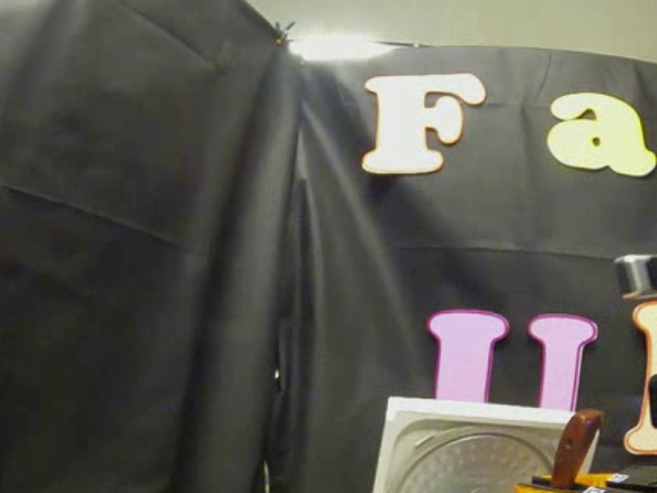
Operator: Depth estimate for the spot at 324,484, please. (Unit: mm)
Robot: It's about 875 millimetres away.
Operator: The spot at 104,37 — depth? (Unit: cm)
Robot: 58.3 centimetres, roughly.
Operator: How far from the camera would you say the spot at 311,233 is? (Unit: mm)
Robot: It's roughly 1090 millimetres from the lens.
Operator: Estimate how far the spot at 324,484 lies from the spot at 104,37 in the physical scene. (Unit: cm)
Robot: It's about 99.0 centimetres.
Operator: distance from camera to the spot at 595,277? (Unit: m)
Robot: About 0.854 metres.
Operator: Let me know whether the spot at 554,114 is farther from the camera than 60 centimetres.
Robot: yes
